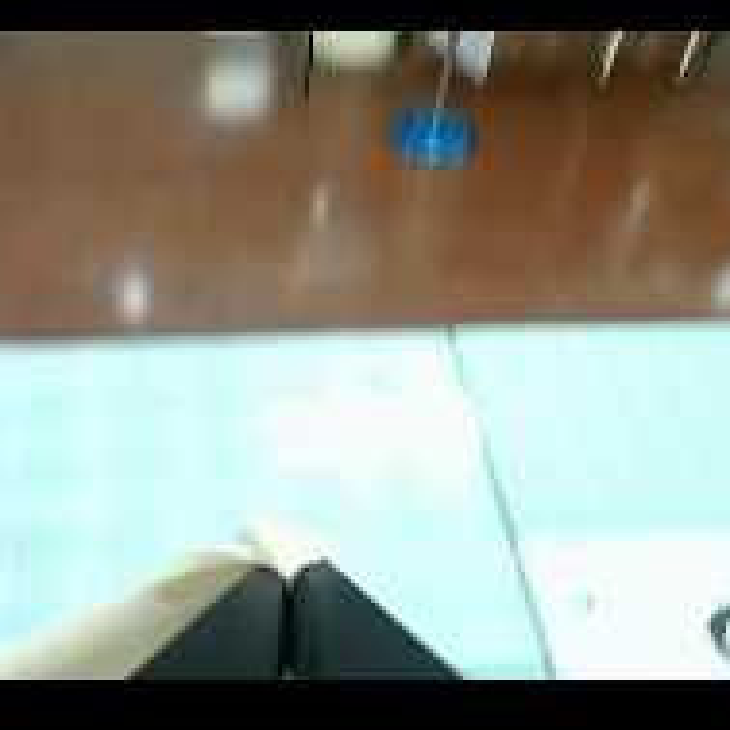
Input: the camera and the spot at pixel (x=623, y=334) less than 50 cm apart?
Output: no
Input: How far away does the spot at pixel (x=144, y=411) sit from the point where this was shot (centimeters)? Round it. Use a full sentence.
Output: The distance between the lens and the spot at pixel (x=144, y=411) is 81 cm.
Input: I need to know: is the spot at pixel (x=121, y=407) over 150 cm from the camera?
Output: no
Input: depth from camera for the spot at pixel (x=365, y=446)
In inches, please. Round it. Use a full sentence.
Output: The spot at pixel (x=365, y=446) sits 32 in from the camera.
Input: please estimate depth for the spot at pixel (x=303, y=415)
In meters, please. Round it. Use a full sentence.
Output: Seen from the camera, the spot at pixel (x=303, y=415) lies at a depth of 0.83 m.
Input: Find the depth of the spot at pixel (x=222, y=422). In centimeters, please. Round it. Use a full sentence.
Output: The camera is separated from the spot at pixel (x=222, y=422) by 81 cm.
